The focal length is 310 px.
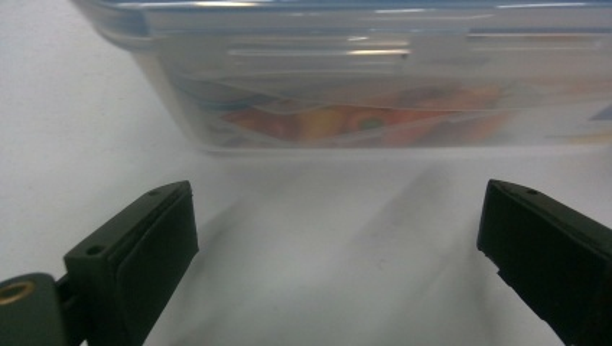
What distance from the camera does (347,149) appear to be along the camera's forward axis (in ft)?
0.457

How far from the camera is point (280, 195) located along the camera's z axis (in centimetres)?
12.9

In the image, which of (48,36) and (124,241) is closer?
(124,241)

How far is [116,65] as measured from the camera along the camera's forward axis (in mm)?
145

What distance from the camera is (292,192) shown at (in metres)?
0.130

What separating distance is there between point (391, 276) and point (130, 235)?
0.092 meters

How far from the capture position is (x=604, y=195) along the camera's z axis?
13.6 centimetres

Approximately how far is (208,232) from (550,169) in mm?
151

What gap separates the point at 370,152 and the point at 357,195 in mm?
22

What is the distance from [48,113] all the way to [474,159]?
18.7 centimetres

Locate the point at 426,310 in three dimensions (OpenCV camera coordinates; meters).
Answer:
(0.044, 0.051, 0.115)

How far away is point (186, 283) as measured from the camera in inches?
4.55

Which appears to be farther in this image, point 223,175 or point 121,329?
point 223,175

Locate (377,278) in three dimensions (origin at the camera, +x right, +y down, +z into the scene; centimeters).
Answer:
(2.7, 4.0, 11.9)

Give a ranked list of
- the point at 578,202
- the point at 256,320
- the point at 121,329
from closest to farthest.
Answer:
the point at 121,329 < the point at 256,320 < the point at 578,202

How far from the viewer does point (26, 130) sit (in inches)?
5.12

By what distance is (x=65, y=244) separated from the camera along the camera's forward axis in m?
0.118
